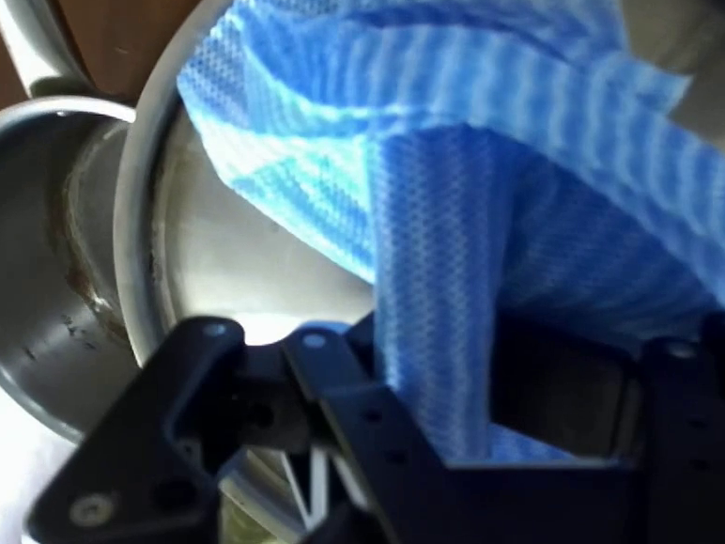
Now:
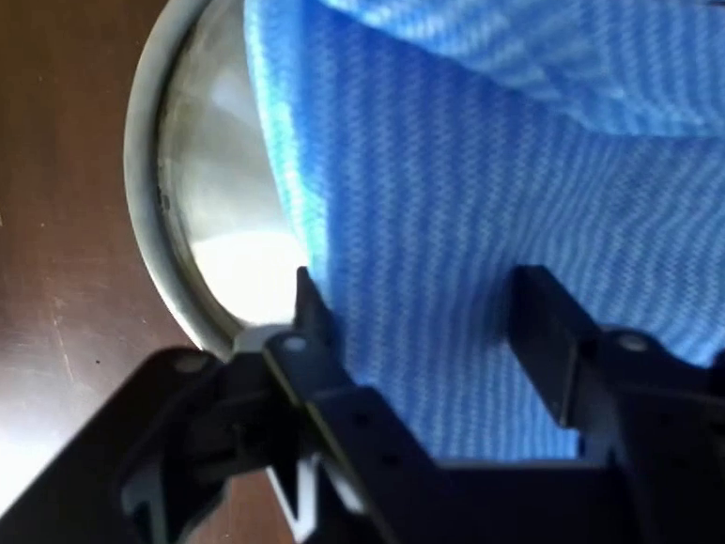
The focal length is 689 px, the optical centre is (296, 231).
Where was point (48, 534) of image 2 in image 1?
on the gripper
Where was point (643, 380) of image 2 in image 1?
on the gripper
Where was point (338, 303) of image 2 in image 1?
moved
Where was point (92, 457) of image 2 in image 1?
on the gripper
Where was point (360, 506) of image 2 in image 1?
on the gripper
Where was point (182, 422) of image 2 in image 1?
on the gripper
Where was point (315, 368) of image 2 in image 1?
on the gripper
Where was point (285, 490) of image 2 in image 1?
on the gripper
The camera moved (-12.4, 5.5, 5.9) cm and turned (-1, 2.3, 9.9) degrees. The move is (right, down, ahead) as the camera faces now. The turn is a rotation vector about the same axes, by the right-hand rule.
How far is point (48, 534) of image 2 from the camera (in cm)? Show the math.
Same point in image 1: it moves with the camera, so can't triangulate
Depth by eye ~ 8.2 cm
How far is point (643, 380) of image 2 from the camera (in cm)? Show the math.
Same point in image 1: it moves with the camera, so can't triangulate
Depth by eye ~ 11.0 cm
